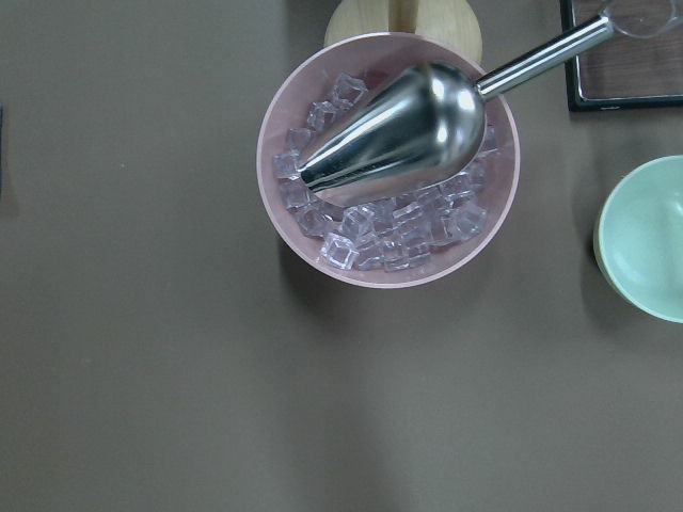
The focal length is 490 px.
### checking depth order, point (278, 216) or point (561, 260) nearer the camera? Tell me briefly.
Closer: point (278, 216)

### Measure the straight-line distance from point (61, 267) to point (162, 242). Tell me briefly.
Roughly 10.6 centimeters.

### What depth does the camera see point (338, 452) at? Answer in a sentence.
It's roughly 45.0 centimeters from the lens.

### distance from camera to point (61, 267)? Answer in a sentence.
I'd estimate 48.8 centimeters.

